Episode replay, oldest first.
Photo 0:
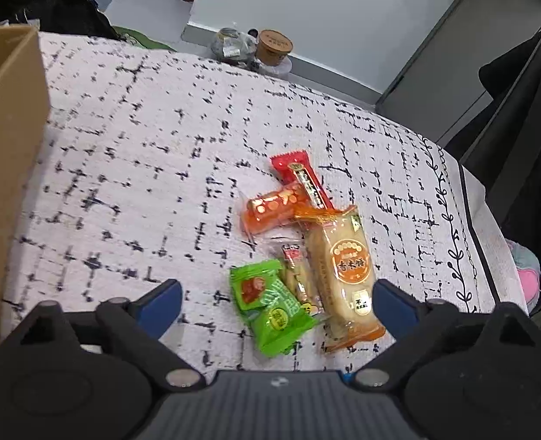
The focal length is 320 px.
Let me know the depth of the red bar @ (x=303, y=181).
257 mm
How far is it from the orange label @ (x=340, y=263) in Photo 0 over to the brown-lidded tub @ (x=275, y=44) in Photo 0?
1079 mm
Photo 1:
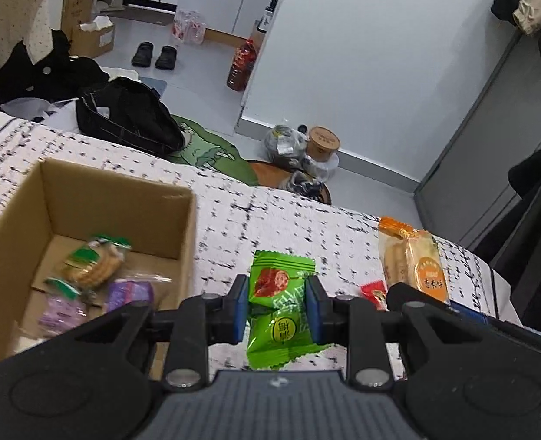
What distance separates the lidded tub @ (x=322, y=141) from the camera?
1256 mm
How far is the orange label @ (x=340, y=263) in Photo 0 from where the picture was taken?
214 mm
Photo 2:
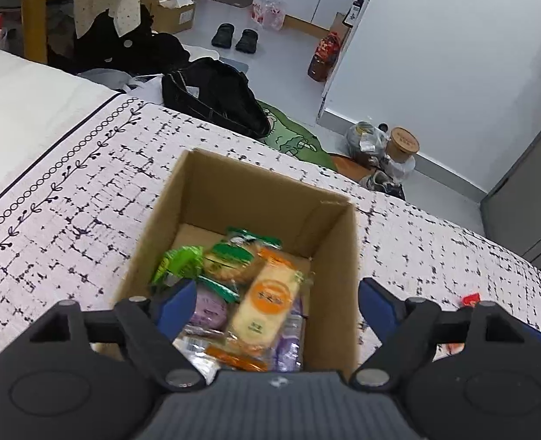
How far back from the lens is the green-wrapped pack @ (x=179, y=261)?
241 mm
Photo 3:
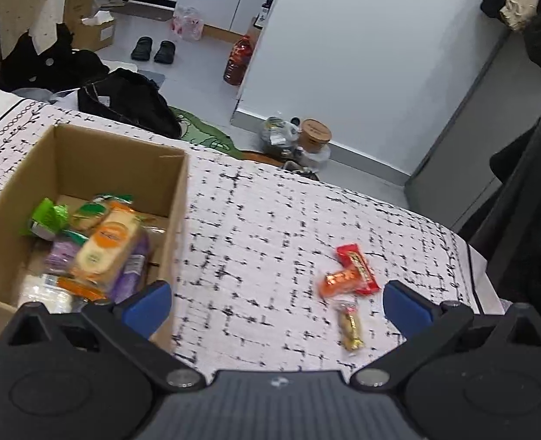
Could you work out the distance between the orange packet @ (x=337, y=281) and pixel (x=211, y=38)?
2387 mm
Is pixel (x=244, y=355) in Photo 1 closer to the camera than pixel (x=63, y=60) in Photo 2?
yes
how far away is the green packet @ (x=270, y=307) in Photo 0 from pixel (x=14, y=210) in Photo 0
172 mm
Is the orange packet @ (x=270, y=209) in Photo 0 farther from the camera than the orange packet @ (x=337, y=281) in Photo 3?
no
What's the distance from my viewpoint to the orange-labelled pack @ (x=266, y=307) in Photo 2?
240 mm
